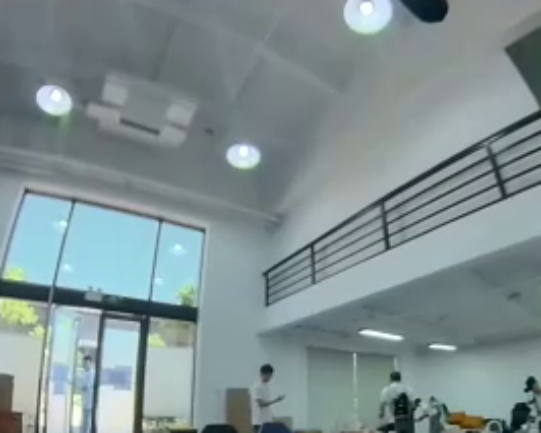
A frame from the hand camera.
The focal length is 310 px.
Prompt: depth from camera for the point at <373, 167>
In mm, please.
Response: It's about 4429 mm away.

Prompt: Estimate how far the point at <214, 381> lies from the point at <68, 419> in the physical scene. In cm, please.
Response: Around 236.2 cm.

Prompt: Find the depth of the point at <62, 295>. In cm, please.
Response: The camera is 411.6 cm from the point at <62, 295>.

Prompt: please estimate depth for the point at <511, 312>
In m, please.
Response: The camera is 3.909 m from the point at <511, 312>.

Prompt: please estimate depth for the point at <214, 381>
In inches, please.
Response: Roughly 173.8 in.

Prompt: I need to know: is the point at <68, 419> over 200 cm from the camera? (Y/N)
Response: Y

